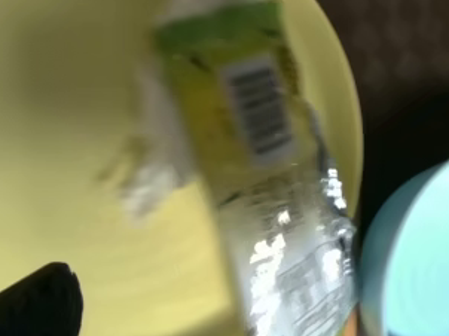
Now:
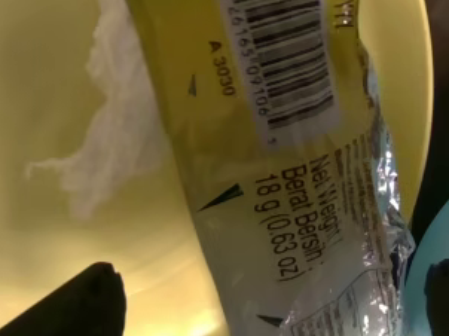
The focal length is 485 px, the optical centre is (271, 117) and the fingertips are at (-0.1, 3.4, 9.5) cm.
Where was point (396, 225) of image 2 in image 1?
[342, 215]
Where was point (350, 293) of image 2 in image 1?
[312, 258]
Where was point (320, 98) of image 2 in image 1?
[283, 137]
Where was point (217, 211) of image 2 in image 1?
[229, 206]
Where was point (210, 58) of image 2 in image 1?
[219, 118]
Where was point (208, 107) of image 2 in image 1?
[220, 145]
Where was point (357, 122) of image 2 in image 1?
[306, 150]
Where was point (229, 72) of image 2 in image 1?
[231, 124]
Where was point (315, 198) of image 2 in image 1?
[285, 195]
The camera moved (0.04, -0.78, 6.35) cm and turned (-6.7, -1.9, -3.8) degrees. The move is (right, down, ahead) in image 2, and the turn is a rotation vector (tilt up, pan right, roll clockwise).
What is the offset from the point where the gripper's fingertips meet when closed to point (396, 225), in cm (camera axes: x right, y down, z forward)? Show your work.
Match in image 1: (342, 215)
Lens distortion: small
Corrected for the turn = (342, 215) rotated by (6.7, 1.9, 3.8) degrees = (352, 162)
Parallax in y = 162 - 225 = -63 px
Pixels from centre = 162 - 117 = 45 px
Depth = (focal length * move down - pixels from centre * move ahead) / parallax = (485 * (-0.78) - 45 * 6.35) / (-63) = (-378.3 - 285.75) / (-63) = -664.05 / (-63) = 10.5 cm
Right of the camera = (x - centre x) * depth / focal length = (396 - 271) * 10.5 / 485 = 2.7 cm
Down from the camera = (y - centre y) * depth / focal length = (225 - 117) * 10.5 / 485 = 2.3 cm
From the fingertips = (right, down, depth) - fingertips = (2.7, 2.3, 10.5) - (-0.1, 3.4, 9.5) = (2.8, -1.1, 1.0) cm
Between the fingers? maybe
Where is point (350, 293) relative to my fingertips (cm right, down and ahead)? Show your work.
Match in image 1: (312, 258)
Lens distortion: small
Corrected for the turn = (312, 258) rotated by (6.7, 1.9, 3.8) degrees = (320, 201)
Parallax in y = 201 - 293 = -92 px
Pixels from centre = 201 - 117 = 84 px
Depth = (focal length * move down - pixels from centre * move ahead) / parallax = (485 * (-0.78) - 84 * 6.35) / (-92) = (-378.3 - 533.4) / (-92) = -911.7 / (-92) = 9.9 cm
Right of the camera = (x - centre x) * depth / focal length = (350 - 271) * 9.9 / 485 = 1.6 cm
Down from the camera = (y - centre y) * depth / focal length = (293 - 117) * 9.9 / 485 = 3.6 cm
From the fingertips = (right, down, depth) - fingertips = (1.6, 3.6, 9.9) - (-0.1, 3.4, 9.5) = (1.7, 0.2, 0.4) cm
Between the fingers? yes
